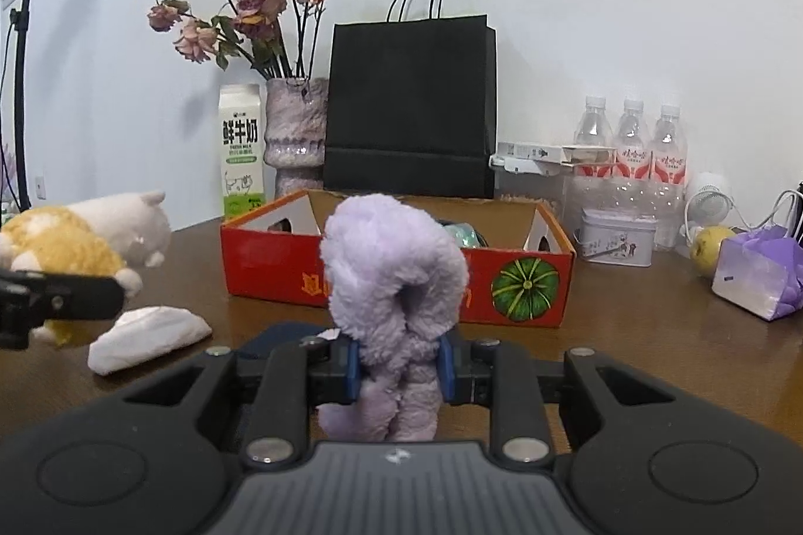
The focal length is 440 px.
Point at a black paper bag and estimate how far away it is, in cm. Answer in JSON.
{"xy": [413, 88], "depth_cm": 61.1}
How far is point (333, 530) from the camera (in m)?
0.04
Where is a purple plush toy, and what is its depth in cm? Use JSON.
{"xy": [393, 268], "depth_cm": 10.5}
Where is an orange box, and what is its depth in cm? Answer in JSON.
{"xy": [520, 279], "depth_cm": 35.4}
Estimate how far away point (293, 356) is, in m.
0.09
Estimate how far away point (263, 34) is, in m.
0.60
